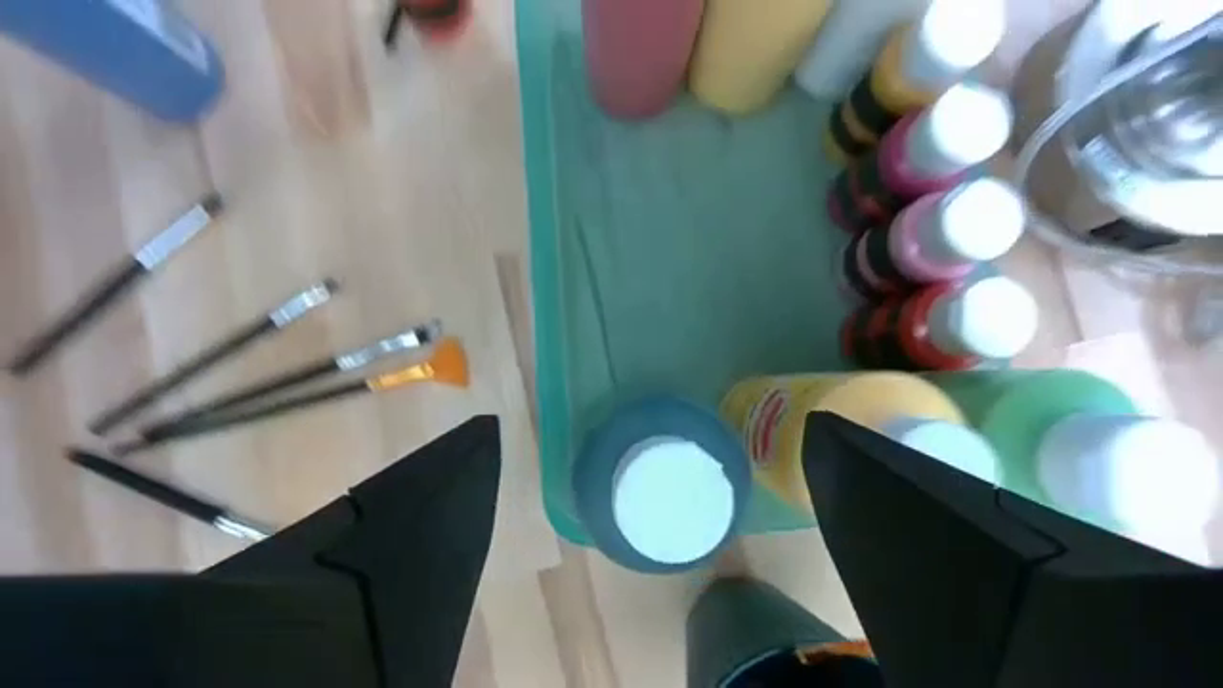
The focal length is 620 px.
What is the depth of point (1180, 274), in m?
0.294
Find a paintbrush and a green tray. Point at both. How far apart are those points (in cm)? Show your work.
Paintbrush: pixel (176, 236), depth ≈ 30.8 cm
Green tray: pixel (685, 239), depth ≈ 31.0 cm
Difference across the image ≈ 25.5 cm
Depth difference = 31.0 − 30.8 = 0.2 cm
Straight-line distance = √(difference across the image² + depth difference²) = √(25.5² + 0.2²) = 25.5 cm
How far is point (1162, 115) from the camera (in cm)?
26.5
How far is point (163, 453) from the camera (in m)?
0.303
